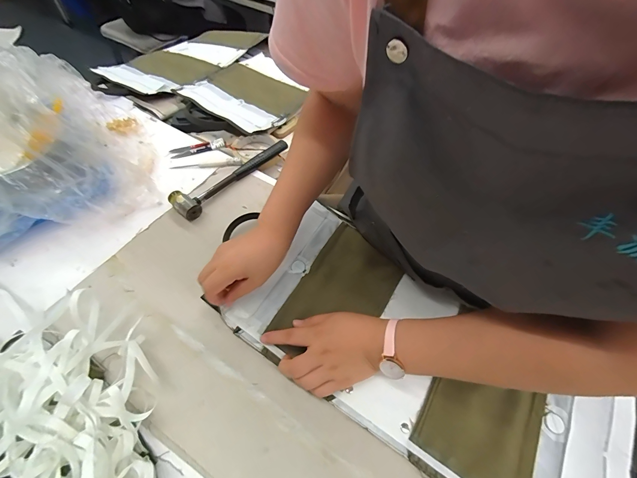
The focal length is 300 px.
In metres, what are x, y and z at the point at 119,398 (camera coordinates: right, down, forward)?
(-0.197, 0.158, 0.294)

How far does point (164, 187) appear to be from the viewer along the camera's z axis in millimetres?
521

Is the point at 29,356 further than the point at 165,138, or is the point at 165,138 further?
the point at 165,138

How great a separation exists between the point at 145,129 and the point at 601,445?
33.48 inches

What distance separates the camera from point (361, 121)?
0.236 m

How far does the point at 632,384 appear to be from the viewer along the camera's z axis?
0.204 m

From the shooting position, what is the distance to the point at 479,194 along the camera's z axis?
204mm

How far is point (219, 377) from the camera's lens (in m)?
0.361

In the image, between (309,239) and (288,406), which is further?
(309,239)

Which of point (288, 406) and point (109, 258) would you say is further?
point (109, 258)

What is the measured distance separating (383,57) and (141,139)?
54.0 cm

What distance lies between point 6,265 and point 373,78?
0.555 metres

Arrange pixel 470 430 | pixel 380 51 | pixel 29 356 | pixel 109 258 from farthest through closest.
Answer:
pixel 109 258 > pixel 470 430 > pixel 29 356 > pixel 380 51

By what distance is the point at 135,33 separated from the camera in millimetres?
1473

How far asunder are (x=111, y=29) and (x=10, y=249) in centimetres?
151.2

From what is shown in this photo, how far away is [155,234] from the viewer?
472 mm

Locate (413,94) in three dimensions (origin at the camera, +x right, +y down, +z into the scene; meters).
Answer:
(0.063, -0.096, 0.197)

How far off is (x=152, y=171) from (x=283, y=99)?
1.048ft

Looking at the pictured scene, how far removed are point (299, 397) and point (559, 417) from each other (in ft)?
1.008

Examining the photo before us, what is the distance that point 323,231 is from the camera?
474 millimetres

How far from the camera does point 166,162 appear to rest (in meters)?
0.557

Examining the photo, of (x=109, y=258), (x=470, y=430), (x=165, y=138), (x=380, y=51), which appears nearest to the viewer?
(x=380, y=51)

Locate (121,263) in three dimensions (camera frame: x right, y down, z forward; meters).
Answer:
(-0.292, 0.036, 0.440)
